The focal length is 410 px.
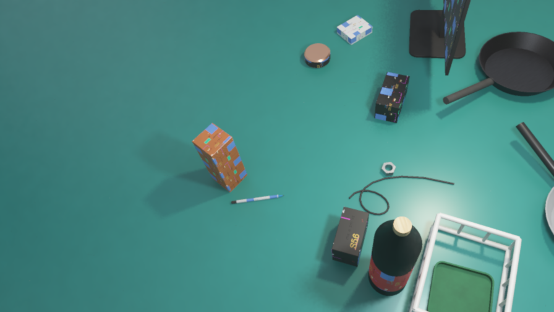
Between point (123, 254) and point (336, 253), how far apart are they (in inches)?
22.13

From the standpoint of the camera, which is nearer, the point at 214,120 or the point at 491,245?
the point at 491,245

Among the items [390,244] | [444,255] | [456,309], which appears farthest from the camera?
[444,255]

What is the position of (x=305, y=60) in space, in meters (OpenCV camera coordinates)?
(0.093, -0.313, 1.359)

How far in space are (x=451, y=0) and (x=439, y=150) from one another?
39.8cm

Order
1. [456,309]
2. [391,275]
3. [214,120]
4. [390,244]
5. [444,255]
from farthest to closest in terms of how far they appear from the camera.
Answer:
1. [214,120]
2. [444,255]
3. [456,309]
4. [391,275]
5. [390,244]

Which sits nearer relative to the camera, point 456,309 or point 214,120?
point 456,309

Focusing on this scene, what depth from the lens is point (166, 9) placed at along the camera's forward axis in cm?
162.6

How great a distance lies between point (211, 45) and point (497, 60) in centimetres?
94.0

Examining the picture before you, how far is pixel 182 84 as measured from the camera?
1.395m

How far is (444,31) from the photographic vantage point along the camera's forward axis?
1.154 meters

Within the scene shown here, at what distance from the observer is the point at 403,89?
116.4cm

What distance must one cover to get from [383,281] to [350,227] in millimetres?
146

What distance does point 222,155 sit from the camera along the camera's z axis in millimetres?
1018

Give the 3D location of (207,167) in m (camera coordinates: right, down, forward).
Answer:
(-0.188, 0.031, 1.115)

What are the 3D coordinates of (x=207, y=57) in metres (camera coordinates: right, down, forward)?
(-0.244, -0.344, 1.447)

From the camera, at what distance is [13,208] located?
121.9cm

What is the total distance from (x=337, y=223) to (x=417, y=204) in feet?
0.684

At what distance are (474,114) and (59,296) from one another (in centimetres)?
121.7

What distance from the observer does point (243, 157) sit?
3.942 ft

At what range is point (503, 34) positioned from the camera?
1255mm

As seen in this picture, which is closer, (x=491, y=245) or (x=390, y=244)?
(x=390, y=244)

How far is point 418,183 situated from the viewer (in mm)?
1081
